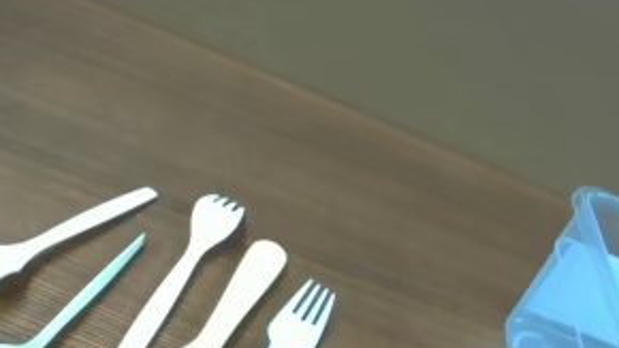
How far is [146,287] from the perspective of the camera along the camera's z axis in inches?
13.75

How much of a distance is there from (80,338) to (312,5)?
0.38m

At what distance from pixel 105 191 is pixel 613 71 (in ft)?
1.38

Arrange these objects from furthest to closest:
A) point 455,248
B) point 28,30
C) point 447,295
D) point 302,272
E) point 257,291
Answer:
point 28,30 → point 455,248 → point 447,295 → point 302,272 → point 257,291

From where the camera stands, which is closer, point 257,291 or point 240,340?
point 240,340

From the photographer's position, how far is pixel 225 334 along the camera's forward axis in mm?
337

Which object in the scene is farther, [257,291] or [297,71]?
[297,71]

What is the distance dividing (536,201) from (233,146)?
0.28 m

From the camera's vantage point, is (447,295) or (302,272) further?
(447,295)

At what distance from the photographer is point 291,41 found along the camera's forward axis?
2.035ft

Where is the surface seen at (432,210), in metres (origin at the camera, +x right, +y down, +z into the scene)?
(0.092, 0.029, 0.534)

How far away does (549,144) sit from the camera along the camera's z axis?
24.62 inches

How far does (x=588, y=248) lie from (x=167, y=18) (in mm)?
423

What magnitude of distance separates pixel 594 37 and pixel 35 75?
1.415 ft

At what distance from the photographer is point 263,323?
360 mm

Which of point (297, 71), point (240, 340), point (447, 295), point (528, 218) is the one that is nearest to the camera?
point (240, 340)

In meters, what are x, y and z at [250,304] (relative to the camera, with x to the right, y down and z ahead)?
(-0.032, 0.070, 0.364)

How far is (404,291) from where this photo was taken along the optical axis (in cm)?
43.2

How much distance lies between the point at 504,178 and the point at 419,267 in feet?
0.69

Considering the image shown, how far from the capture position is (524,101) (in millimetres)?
611

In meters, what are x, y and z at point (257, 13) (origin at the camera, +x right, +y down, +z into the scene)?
(-0.047, -0.138, 0.614)

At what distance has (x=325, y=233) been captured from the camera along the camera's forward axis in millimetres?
452

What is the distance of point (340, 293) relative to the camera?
40.6 centimetres
